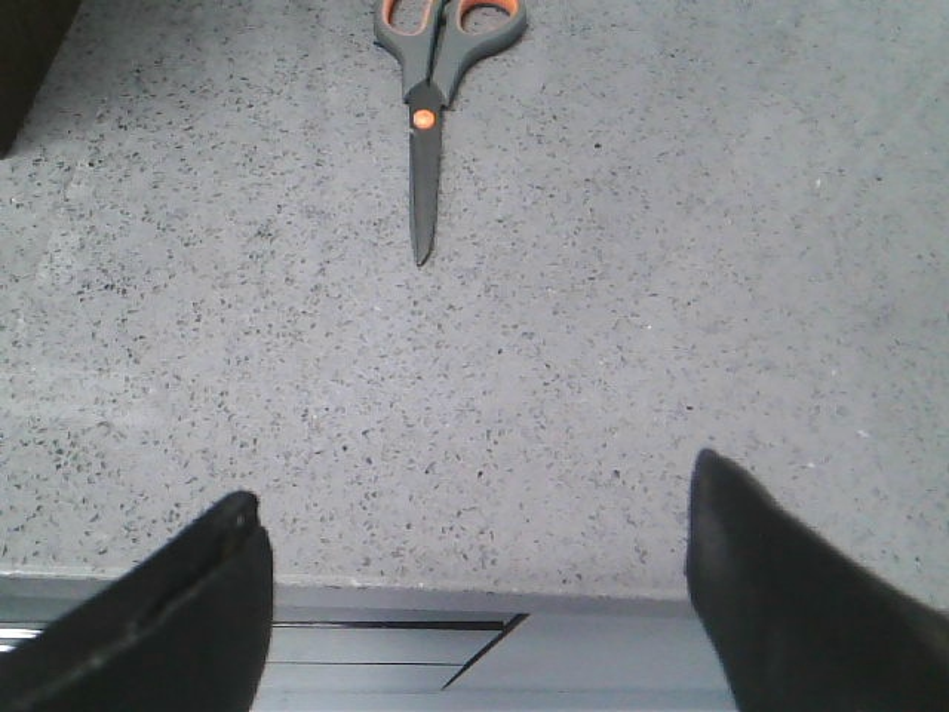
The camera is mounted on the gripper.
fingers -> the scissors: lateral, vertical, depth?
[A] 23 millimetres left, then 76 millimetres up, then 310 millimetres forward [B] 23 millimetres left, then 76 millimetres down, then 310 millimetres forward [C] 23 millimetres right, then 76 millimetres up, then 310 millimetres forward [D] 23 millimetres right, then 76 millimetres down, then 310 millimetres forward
[A]
